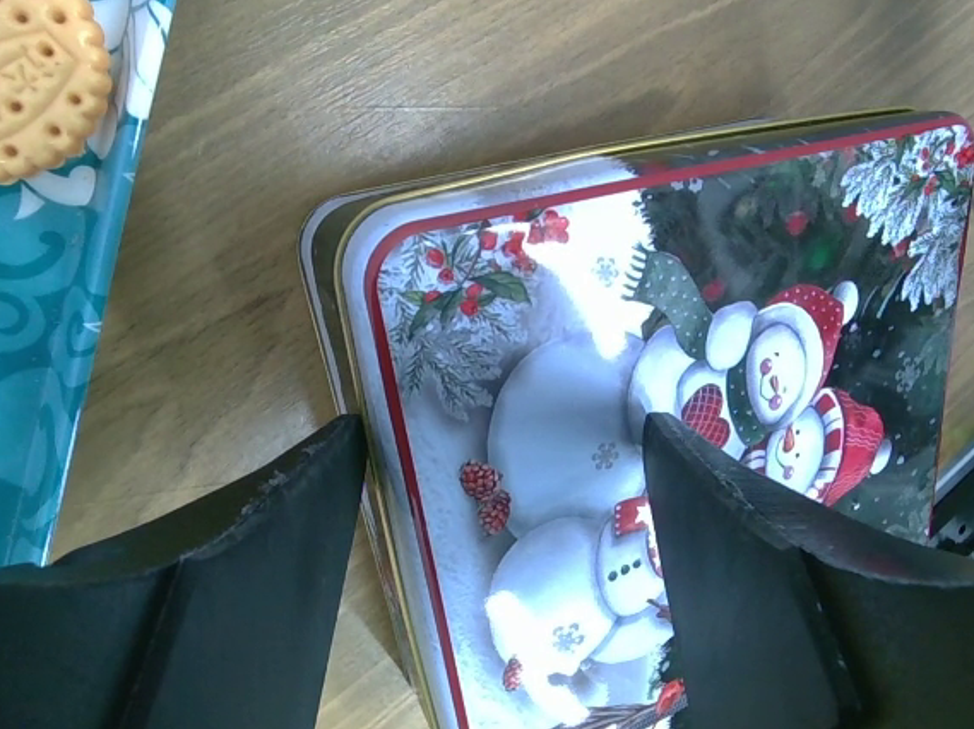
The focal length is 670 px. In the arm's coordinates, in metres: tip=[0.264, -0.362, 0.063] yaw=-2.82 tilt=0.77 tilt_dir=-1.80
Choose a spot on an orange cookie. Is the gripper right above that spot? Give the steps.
Orange cookie: pixel (35, 84)
Spot straight below the gripper: (502, 419)
Offset right in the picture ≈ -0.082 m
Offset up in the picture ≈ 0.071 m
Picture right, in the arm's axes = (cos(yaw), sin(yaw)) = (cos(-2.82), sin(-2.82)) = (-0.949, -0.316)
Picture up, in the arm's axes = (-sin(yaw), cos(yaw)) = (0.316, -0.949)
Move = offset right * picture right + offset up * picture up = -0.082 * (-0.949, -0.316) + 0.071 * (0.316, -0.949) = (0.100, -0.041) m
Goal = tip + move = (0.264, -0.362) + (0.100, -0.041) = (0.364, -0.403) m
Length of the move = sqrt(0.100^2 + (-0.041)^2) = 0.108 m
Lined up (within 0.02 m)? 0.108 >= 0.02, so no
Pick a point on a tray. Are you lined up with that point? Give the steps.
Tray: pixel (38, 238)
Spot straight below the gripper: (502, 419)
Offset right in the picture ≈ -0.088 m
Offset up in the picture ≈ 0.041 m
Picture right, in the arm's axes = (cos(yaw), sin(yaw)) = (cos(-2.82), sin(-2.82)) = (-0.949, -0.316)
Picture up, in the arm's axes = (-sin(yaw), cos(yaw)) = (0.316, -0.949)
Move = offset right * picture right + offset up * picture up = -0.088 * (-0.949, -0.316) + 0.041 * (0.316, -0.949) = (0.096, -0.011) m
Goal = tip + move = (0.264, -0.362) + (0.096, -0.011) = (0.360, -0.373) m
Length of the move = sqrt(0.096^2 + (-0.011)^2) = 0.097 m
Lined up (within 0.02 m)? 0.097 >= 0.02, so no
